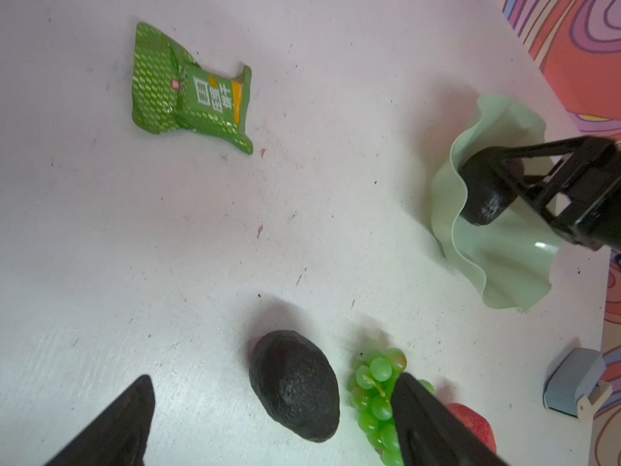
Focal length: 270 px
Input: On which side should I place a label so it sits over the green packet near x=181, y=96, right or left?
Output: left
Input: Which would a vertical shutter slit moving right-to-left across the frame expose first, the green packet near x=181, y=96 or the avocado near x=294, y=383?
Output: the avocado
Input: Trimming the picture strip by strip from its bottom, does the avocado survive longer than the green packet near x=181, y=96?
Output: no
